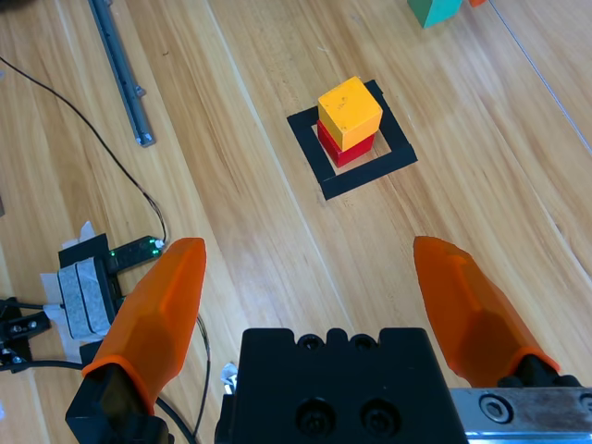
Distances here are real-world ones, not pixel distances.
The spot at (x=413, y=350) and the spot at (x=172, y=216) sit about 0.345m from each other.
The depth at the spot at (x=413, y=350) is 0.077m.
The distance between the lens and the spot at (x=91, y=49) is 0.430m.
The segment joining the spot at (x=18, y=305) and the spot at (x=91, y=49) has a length of 0.303m.
Measured from the camera, the spot at (x=365, y=166) is 0.372m away.
